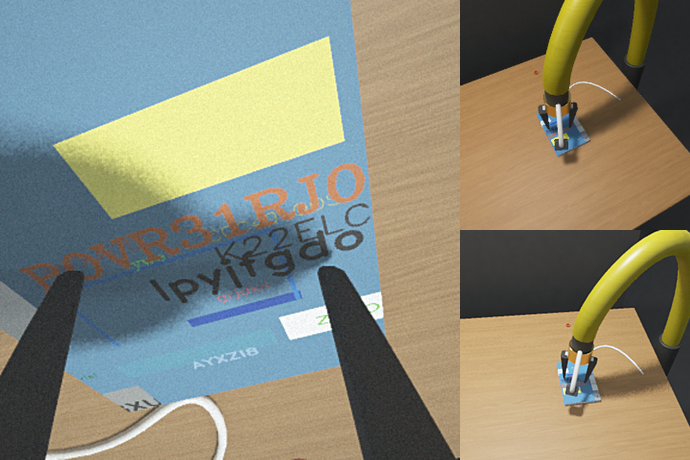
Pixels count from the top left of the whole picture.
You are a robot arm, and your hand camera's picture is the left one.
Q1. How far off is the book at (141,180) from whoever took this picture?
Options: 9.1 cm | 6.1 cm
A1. 9.1 cm

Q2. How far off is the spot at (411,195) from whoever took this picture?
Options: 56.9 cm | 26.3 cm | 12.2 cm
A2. 12.2 cm

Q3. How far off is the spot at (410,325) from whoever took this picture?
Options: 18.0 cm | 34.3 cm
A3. 18.0 cm

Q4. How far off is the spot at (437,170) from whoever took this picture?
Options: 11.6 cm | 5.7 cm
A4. 11.6 cm

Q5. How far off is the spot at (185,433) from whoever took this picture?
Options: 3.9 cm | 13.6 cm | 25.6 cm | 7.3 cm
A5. 25.6 cm

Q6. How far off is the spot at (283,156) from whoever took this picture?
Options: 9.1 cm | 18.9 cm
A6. 9.1 cm

